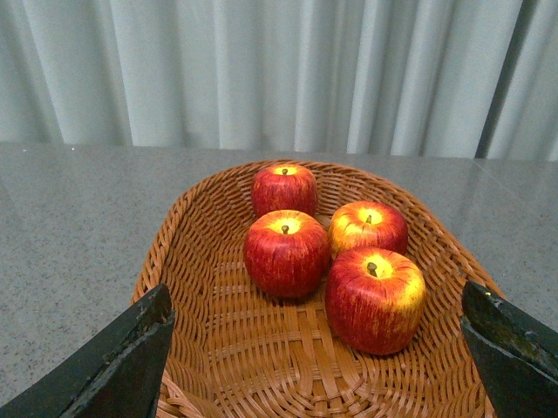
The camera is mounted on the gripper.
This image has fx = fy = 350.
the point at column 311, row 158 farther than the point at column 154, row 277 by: 0.397 metres
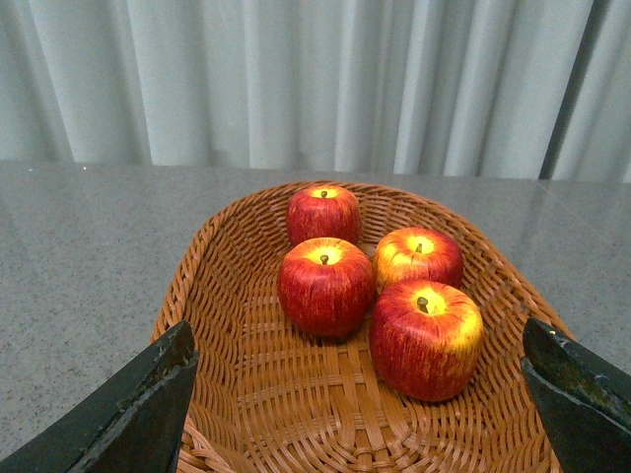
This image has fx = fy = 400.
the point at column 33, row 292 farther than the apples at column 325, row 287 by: 0.095 metres
